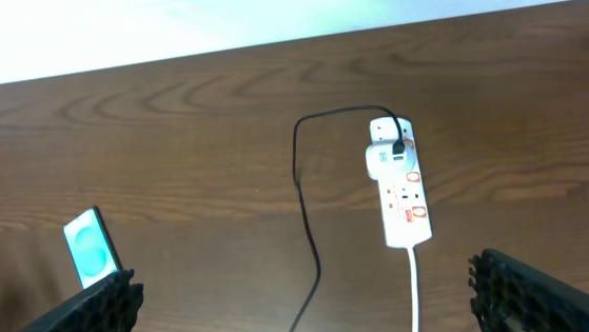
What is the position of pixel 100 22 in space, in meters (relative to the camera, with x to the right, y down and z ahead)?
(-0.364, -0.269, 0.629)

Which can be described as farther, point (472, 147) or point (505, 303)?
point (472, 147)

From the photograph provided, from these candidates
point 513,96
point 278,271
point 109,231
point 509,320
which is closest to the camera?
point 509,320

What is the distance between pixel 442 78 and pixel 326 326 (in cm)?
45.7

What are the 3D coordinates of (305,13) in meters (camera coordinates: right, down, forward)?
(0.019, -0.282, 0.626)

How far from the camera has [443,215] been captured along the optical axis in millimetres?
525

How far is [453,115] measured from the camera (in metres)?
0.578

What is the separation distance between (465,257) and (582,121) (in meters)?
0.293

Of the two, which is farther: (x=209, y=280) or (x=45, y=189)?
(x=45, y=189)

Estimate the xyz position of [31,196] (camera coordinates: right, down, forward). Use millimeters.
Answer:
(-528, 61, 674)

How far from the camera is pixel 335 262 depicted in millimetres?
525

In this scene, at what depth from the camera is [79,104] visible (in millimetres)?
735

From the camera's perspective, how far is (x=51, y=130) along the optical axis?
0.725 metres

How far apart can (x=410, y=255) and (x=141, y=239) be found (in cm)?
44.9

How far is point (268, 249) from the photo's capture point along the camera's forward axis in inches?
21.72

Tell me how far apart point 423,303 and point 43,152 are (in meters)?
0.777

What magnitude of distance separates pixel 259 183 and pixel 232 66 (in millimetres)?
262

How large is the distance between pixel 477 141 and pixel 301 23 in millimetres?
379

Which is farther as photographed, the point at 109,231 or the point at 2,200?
the point at 2,200

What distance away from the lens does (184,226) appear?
592 mm

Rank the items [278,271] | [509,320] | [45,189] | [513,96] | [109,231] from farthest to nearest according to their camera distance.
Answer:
[45,189] > [109,231] > [513,96] > [278,271] > [509,320]

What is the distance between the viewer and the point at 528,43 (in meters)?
0.601

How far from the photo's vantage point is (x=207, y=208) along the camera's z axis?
0.596 metres
